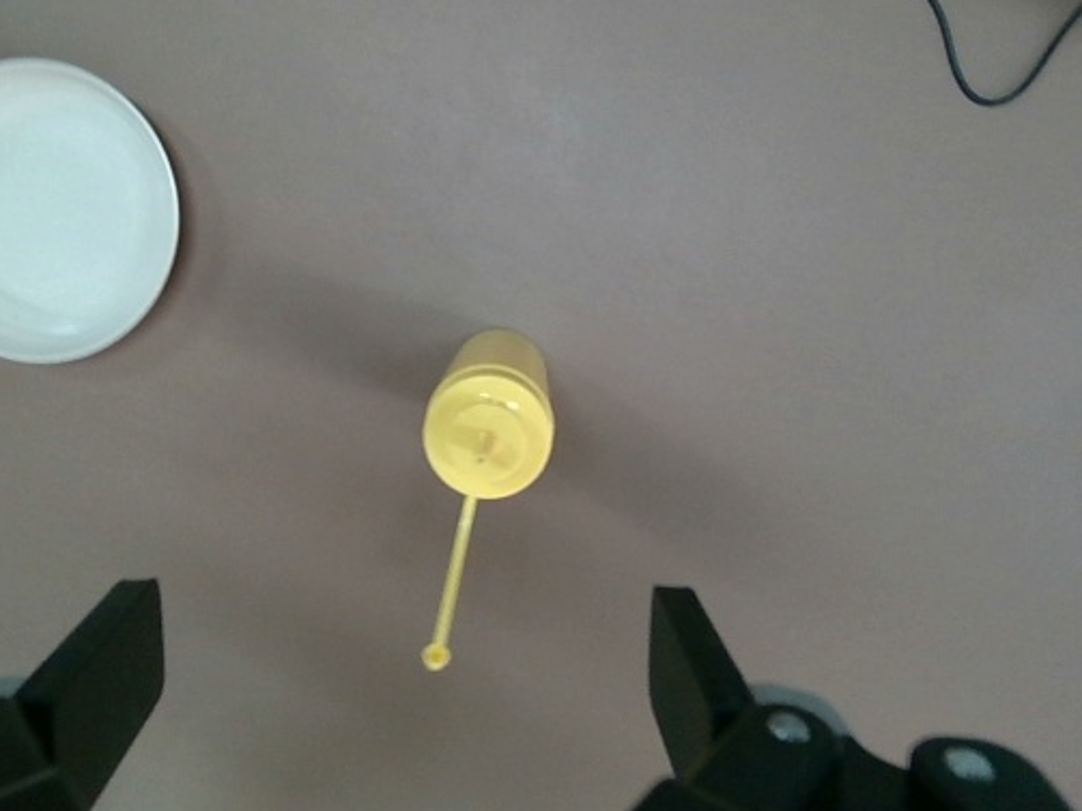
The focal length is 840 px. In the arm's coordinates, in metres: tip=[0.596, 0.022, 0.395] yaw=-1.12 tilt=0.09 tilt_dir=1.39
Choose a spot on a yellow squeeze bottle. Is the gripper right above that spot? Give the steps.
Yellow squeeze bottle: pixel (489, 418)
Where the gripper would land: (474, 396)
Error right in the image ~ 0.008 m
Error up in the image ~ -0.009 m
Image right, in the arm's axes = (cos(yaw), sin(yaw)) = (cos(-1.12), sin(-1.12)) = (0.436, -0.900)
Image up, in the arm's axes = (-sin(yaw), cos(yaw)) = (0.900, 0.436)
Move = error right * image right + error up * image up = 0.008 * (0.436, -0.900) + (-0.009) * (0.900, 0.436) = (-0.005, -0.011) m
New position = tip + move = (0.596, 0.022) + (-0.005, -0.011) = (0.591, 0.011) m
Length of the move = sqrt((-0.005)**2 + (-0.011)**2) = 0.012 m
Lined up (within 0.02 m)? 0.012 < 0.02, so yes
